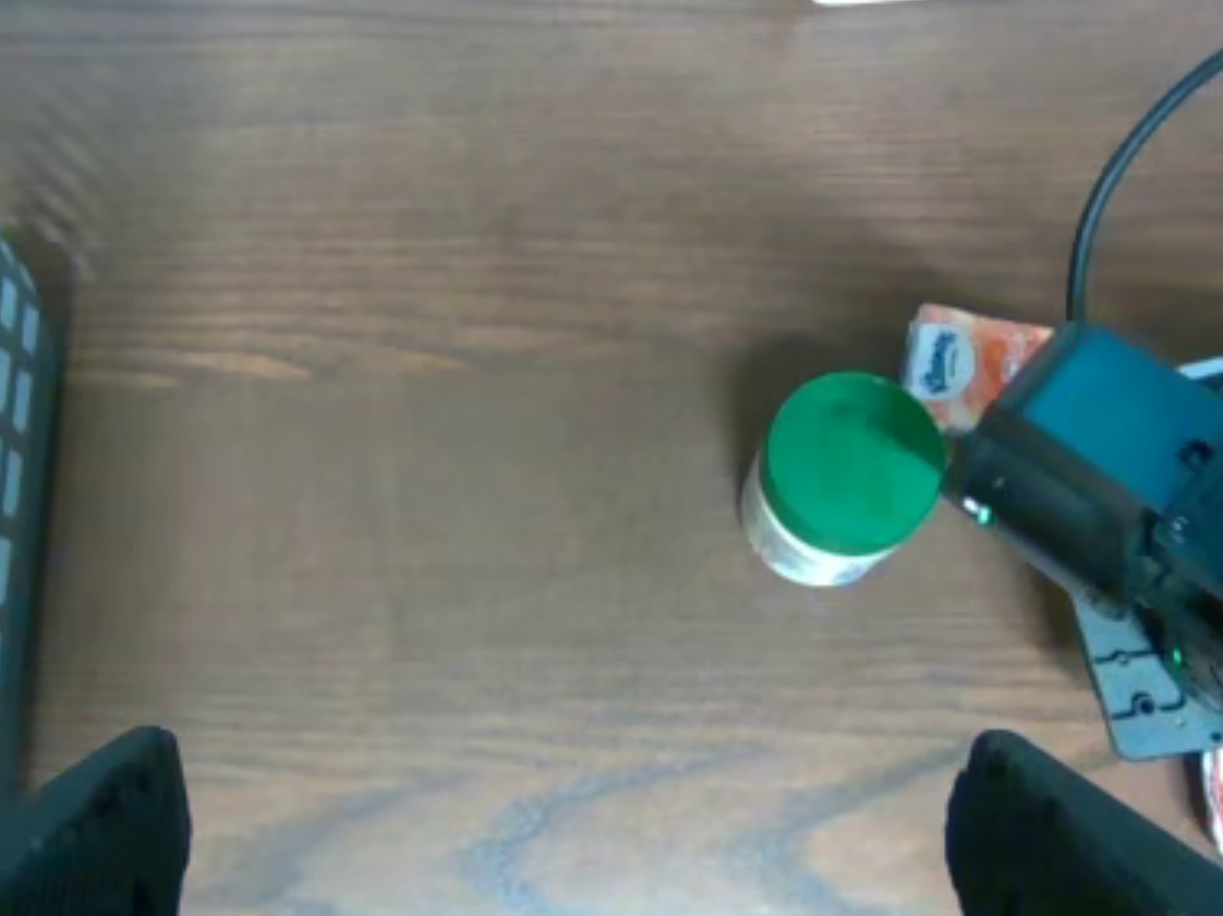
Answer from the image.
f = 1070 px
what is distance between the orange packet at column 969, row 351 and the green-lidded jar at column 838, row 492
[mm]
~125 mm

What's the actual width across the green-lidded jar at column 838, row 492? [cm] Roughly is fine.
I'd estimate 6 cm.

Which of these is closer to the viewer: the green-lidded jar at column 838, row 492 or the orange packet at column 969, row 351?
The green-lidded jar, I think.

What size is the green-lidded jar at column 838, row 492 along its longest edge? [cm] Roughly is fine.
Looks like 9 cm.

